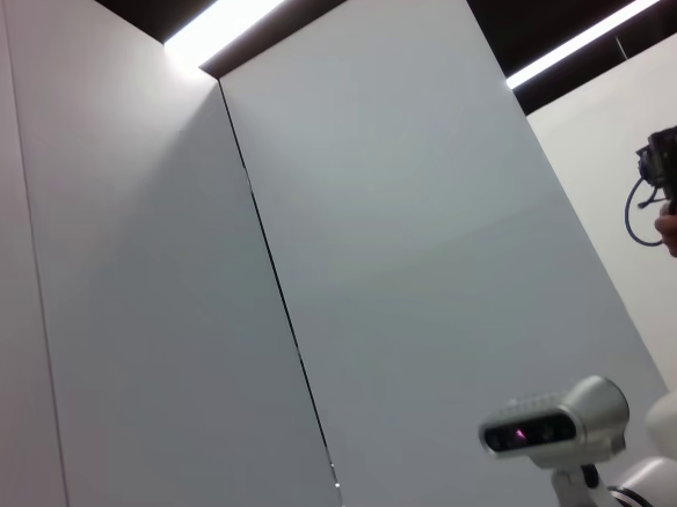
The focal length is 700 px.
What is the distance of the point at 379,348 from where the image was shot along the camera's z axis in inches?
36.09

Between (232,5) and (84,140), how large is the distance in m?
2.67

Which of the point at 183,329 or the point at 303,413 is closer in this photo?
the point at 183,329

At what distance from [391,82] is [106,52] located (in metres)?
0.39

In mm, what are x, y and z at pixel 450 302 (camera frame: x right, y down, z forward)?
(140, 62, 891)

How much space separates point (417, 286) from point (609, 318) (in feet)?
0.76

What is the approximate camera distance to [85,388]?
632 mm

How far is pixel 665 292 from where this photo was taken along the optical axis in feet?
8.83

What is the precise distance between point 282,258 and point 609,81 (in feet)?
8.66

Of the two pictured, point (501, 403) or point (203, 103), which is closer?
point (501, 403)

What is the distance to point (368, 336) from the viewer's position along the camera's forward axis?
0.93 meters

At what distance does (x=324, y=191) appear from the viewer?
1023 millimetres

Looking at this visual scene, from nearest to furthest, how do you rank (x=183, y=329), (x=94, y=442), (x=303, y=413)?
(x=94, y=442)
(x=183, y=329)
(x=303, y=413)

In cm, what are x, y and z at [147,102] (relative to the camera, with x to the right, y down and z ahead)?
(-25.7, -20.4, 95.4)

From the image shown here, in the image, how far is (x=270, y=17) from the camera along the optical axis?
3.62 metres

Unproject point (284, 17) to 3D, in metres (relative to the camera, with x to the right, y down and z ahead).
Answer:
(-0.276, -1.204, 3.634)

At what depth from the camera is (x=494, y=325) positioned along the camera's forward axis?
2.817ft

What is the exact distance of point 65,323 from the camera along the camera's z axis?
64.7cm

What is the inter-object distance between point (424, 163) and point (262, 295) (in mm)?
285

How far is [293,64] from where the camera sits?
1.11 meters

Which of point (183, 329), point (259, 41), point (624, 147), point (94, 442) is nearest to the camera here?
point (94, 442)

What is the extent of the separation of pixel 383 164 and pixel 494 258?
0.703 feet

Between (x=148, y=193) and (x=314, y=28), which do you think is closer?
(x=148, y=193)
